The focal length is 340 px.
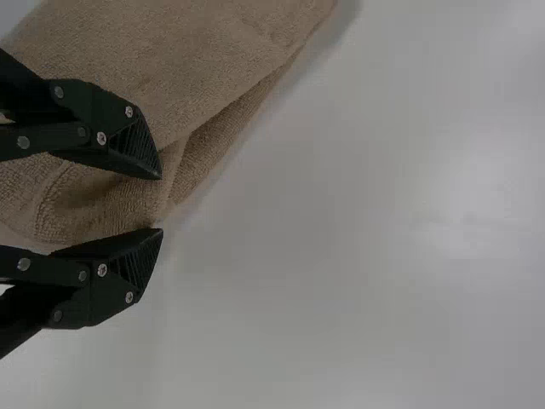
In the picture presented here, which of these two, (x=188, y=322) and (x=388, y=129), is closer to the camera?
(x=188, y=322)

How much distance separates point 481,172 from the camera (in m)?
0.300

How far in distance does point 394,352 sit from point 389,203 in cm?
11.2

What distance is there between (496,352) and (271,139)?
242 millimetres

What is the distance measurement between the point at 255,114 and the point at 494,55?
0.267 metres

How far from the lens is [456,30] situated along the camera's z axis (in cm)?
34.1

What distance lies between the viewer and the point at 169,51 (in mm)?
232

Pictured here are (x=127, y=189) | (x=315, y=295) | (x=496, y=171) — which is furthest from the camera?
(x=496, y=171)

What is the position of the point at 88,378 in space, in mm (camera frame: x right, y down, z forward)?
(-110, 104, 195)

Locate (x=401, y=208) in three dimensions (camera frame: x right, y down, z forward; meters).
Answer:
(0.102, 0.005, 0.273)

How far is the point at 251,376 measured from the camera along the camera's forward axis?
21.5cm

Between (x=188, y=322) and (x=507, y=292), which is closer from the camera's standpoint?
(x=188, y=322)

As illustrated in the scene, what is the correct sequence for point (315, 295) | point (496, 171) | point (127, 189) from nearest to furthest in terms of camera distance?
1. point (127, 189)
2. point (315, 295)
3. point (496, 171)

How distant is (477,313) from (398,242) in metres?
0.085

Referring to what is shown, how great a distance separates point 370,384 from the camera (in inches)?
9.08

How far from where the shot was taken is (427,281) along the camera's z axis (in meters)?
0.261

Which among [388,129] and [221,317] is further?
[388,129]

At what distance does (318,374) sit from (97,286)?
0.528 ft

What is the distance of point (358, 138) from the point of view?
281 mm

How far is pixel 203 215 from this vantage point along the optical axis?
0.236 metres

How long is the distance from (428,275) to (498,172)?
0.127m

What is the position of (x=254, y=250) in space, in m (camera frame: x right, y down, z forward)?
(-0.016, 0.034, 0.237)

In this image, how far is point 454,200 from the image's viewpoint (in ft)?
0.938
